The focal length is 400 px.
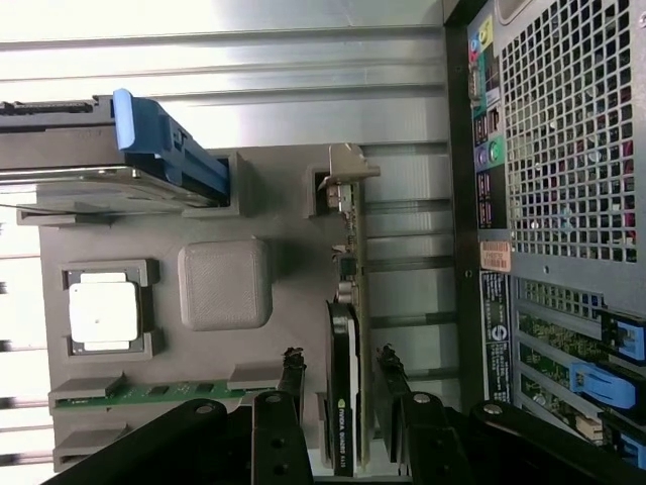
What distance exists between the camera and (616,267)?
144 millimetres

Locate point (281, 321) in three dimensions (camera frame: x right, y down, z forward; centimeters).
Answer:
(-2.8, 5.0, 26.9)

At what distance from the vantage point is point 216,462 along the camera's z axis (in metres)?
0.094

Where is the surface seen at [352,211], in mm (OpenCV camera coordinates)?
(15, -17, 192)

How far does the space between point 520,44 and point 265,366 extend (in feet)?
0.783

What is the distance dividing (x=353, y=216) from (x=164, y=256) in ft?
0.464

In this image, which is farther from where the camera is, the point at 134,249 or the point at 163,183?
the point at 134,249

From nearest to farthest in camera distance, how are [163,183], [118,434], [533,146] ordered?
[163,183] → [533,146] → [118,434]

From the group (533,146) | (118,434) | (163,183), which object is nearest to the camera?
(163,183)

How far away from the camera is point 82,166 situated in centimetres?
11.5

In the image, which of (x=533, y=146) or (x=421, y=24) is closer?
(x=533, y=146)

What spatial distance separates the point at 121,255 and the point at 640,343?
274mm

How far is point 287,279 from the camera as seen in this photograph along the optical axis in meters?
0.269

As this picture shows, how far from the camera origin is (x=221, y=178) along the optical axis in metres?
0.215

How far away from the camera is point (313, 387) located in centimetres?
27.1

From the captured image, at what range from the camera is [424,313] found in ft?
0.912

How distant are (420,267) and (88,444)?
0.796 feet

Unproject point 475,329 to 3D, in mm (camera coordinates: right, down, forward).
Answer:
(103, 55, 264)

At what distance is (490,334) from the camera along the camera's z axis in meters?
0.263

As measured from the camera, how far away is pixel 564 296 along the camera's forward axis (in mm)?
178

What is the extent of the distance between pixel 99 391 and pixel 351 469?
15.8cm

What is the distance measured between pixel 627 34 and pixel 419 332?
199mm

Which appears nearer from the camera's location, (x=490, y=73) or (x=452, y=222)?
(x=490, y=73)
